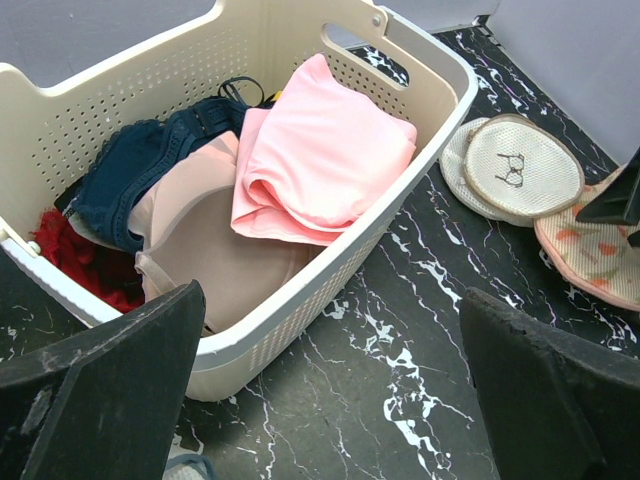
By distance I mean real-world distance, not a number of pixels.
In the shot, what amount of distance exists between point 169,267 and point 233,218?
6.0 centimetres

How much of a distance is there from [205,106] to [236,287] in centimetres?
21.5

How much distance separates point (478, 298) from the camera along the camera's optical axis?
130mm

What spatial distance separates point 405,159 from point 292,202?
11.2 cm

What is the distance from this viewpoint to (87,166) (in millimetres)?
404

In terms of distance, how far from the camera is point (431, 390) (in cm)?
42.3

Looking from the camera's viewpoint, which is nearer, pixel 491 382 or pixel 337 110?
pixel 491 382

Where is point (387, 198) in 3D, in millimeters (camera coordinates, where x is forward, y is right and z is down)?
(289, 45, -28)

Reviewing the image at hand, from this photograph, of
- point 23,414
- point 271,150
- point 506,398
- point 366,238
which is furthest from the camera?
point 271,150

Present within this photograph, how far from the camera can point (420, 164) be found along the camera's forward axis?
31.0 centimetres

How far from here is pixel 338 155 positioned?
382mm

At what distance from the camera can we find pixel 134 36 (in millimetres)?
545

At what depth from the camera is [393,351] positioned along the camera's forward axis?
1.443 feet

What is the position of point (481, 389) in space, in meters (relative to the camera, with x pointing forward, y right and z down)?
(0.124, 0.047, 0.044)

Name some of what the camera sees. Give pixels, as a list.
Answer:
- round mesh discs (522, 165)

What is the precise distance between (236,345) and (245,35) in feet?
1.204

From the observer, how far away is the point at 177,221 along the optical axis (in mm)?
335

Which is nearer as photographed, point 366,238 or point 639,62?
point 366,238
